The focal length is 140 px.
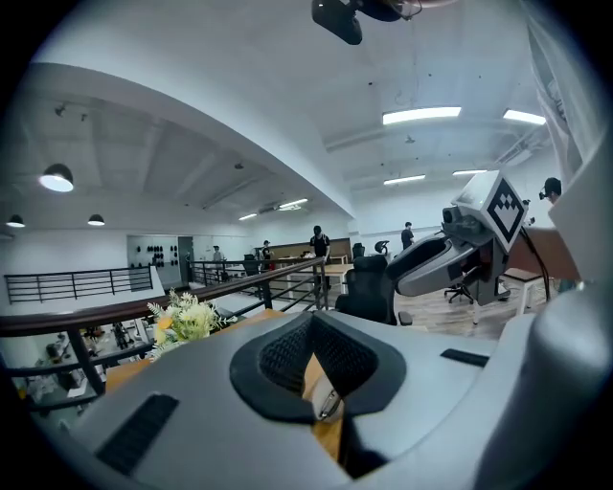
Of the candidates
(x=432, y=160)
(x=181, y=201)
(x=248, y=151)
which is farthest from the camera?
(x=181, y=201)

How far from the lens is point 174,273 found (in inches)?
177.30

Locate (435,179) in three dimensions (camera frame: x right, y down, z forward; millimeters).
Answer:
(4403, -2257, 3884)

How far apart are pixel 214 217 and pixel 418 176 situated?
7.488 meters

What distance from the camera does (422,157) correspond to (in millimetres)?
3288

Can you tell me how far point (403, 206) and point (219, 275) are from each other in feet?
21.387

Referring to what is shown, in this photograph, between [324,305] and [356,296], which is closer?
[356,296]

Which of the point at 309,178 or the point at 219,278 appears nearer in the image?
the point at 309,178

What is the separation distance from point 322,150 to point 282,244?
13.691 feet

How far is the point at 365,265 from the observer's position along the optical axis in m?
1.485

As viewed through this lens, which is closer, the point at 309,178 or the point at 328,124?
the point at 309,178

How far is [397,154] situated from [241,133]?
4147 millimetres

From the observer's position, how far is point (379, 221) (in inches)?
195.99

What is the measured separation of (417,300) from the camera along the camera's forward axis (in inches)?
91.17

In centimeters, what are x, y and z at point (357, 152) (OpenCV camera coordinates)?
(126.0, -238.3, 332.0)

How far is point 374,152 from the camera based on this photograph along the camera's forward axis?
3295 mm

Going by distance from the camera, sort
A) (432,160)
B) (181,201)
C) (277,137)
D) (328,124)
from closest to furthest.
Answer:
(277,137)
(328,124)
(432,160)
(181,201)

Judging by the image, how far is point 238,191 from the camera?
4.455 m

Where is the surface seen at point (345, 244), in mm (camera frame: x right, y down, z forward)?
(1402, 30, 5557)

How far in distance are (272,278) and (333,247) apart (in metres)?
4.649

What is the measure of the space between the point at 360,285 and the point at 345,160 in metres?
3.569

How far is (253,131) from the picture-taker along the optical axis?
1.092 metres

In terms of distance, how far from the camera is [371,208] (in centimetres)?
507.2
